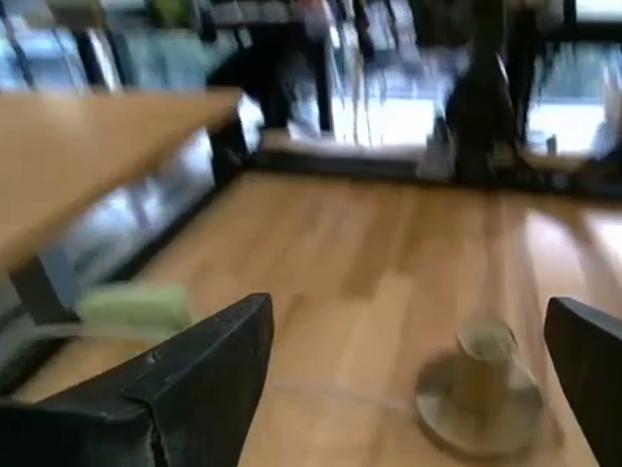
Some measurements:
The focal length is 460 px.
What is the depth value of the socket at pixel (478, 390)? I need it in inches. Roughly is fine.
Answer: about 13 inches
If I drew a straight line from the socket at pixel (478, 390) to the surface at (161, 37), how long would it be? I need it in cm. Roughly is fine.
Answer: about 278 centimetres
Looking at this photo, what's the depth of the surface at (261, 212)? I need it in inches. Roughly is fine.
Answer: about 27 inches
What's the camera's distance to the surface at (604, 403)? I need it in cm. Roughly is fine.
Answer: about 8 centimetres
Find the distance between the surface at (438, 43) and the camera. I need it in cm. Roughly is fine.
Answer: about 40 centimetres
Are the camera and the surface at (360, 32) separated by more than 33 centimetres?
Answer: yes
